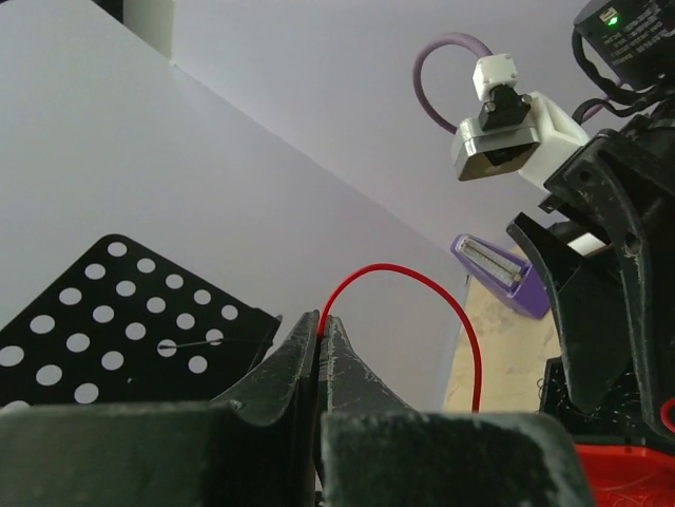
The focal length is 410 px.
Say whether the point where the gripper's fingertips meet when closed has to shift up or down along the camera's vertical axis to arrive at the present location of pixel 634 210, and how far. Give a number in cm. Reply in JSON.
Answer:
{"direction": "up", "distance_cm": 4.4}

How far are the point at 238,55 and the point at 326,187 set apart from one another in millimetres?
352

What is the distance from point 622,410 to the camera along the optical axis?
0.521 m

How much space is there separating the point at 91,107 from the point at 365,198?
0.639 m

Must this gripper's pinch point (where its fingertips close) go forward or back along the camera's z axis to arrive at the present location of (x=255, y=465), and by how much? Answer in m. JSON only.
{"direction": "back", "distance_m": 0.099}

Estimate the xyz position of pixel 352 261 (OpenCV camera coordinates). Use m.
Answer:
(0.020, 0.010, 0.970)

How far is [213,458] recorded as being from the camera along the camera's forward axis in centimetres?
3.4

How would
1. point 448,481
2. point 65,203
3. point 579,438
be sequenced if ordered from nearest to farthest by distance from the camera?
point 448,481 < point 579,438 < point 65,203

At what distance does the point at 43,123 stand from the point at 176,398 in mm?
632

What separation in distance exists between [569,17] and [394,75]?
0.996 feet

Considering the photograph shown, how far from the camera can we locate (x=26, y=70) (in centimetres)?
79.9

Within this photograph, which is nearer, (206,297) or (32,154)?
(206,297)

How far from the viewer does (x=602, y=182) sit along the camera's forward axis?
0.568 feet

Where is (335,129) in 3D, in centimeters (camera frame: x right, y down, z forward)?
(-1.9, -29.5, 95.2)

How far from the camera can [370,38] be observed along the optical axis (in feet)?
2.508

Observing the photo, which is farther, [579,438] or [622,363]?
[579,438]

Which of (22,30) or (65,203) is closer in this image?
(65,203)

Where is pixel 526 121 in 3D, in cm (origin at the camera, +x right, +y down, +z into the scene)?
(9.9, -7.3, 22.1)

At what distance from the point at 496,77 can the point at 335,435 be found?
222 millimetres

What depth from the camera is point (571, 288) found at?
0.814 ft

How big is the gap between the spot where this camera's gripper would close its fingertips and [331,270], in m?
0.783

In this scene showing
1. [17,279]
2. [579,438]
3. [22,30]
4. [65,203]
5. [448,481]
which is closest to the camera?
[448,481]

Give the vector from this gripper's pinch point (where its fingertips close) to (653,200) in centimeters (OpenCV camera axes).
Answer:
(13.8, -4.8, 2.2)

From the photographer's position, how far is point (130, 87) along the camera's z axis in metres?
0.889

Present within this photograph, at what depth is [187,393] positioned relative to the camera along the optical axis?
487mm

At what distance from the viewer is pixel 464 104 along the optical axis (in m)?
0.789

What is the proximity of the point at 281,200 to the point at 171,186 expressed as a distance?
0.236 metres
